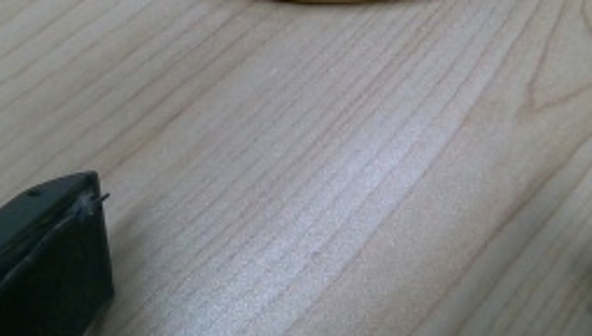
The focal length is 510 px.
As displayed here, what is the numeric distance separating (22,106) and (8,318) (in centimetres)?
6.5

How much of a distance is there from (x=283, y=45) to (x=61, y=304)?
0.242ft

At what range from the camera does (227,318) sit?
0.093 m

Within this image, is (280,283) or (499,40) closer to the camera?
(280,283)

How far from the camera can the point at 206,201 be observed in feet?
0.338

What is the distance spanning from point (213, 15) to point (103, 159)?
44mm

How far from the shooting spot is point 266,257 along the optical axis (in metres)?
0.098

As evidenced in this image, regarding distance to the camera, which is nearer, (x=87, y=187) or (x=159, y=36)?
(x=87, y=187)

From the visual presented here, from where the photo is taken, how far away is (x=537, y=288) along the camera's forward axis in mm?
95

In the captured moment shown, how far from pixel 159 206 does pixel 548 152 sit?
8.2 cm

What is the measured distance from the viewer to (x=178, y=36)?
0.121 metres

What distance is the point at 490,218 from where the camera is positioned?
0.331ft

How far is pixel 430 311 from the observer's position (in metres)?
0.093

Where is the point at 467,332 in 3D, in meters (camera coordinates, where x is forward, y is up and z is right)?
(0.092, -0.030, 0.031)

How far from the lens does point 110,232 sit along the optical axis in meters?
0.101

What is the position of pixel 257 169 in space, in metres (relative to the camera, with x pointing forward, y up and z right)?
(0.106, 0.000, -0.008)

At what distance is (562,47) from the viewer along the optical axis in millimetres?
118

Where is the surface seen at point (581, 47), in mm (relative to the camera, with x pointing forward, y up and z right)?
(118, 28, 68)

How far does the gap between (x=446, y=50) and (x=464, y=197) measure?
3.7 centimetres

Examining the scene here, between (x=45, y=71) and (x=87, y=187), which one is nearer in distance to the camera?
(x=87, y=187)

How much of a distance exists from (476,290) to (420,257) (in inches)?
0.46
